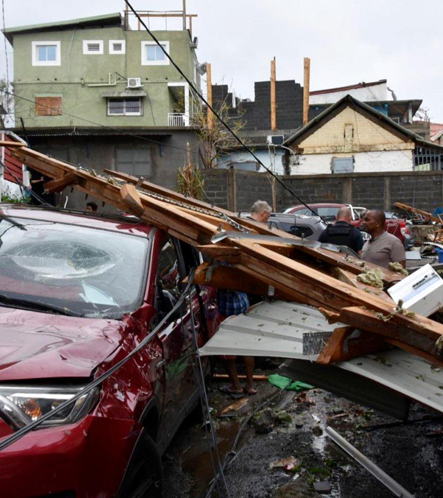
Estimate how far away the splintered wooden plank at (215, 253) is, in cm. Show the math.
Opposite edges: (196, 247), (240, 255)
Actual size ≈ 25.2 cm
Size in pixels = √((240 − 196)² + (255 − 247)²) = 45 px
Focal length ≈ 570 px
Depth = focal length × actual size ÷ size in pixels = 570 × 25.2 ÷ 45 = 319.2 cm
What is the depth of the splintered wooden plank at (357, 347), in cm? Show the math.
Opposite edges: (316, 361), (387, 343)
Actual size ≈ 36.1 cm
Size in pixels = √((387 − 316)² + (361 − 343)²) = 73 px
Depth = focal length × actual size ÷ size in pixels = 570 × 36.1 ÷ 73 = 281.9 cm
